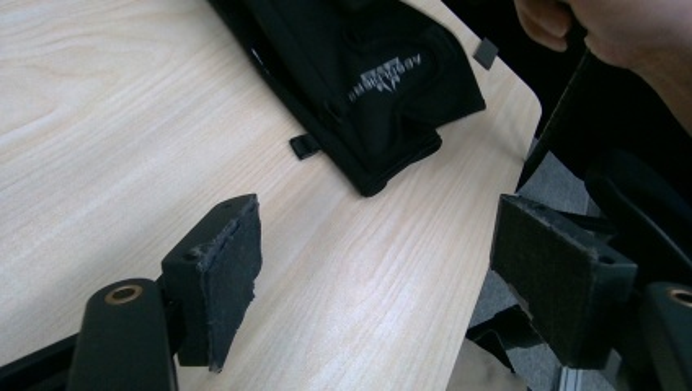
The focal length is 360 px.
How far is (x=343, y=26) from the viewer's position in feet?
0.812

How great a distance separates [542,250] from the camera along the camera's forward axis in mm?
80

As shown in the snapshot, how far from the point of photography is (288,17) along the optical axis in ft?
0.749

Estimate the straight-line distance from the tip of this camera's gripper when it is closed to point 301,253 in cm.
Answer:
7.7

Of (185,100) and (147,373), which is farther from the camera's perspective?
(185,100)

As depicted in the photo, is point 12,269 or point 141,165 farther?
point 141,165

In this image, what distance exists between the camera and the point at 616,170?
285mm

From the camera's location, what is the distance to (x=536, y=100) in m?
0.359

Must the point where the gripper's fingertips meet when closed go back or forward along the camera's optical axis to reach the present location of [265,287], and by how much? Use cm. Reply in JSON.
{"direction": "forward", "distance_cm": 5.1}

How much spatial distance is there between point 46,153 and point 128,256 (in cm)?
5.5

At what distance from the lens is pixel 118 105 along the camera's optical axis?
168mm

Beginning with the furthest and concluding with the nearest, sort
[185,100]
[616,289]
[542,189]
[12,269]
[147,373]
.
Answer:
[542,189] → [185,100] → [12,269] → [616,289] → [147,373]

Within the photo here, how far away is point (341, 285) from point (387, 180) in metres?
0.070

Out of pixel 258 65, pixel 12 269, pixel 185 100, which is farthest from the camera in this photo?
pixel 258 65

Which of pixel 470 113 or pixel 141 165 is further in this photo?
pixel 470 113

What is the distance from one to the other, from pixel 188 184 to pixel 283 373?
9.7 cm

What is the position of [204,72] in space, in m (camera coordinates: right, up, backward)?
(-0.079, 0.069, -0.198)

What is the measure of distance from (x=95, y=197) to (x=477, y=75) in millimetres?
309

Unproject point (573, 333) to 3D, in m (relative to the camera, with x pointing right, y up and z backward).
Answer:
(0.046, -0.028, -0.071)

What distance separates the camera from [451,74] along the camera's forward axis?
0.915 ft

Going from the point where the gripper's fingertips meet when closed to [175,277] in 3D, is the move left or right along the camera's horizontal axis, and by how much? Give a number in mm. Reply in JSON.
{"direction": "left", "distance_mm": 40}

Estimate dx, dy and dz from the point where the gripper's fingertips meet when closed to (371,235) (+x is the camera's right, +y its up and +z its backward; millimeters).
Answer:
(5, -15, -89)

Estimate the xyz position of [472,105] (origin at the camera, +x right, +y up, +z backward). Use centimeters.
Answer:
(9.8, 7.1, -27.6)

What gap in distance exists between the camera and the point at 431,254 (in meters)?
0.216

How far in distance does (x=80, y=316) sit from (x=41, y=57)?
0.120 m

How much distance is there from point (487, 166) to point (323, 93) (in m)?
0.143

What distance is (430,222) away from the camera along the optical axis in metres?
0.227
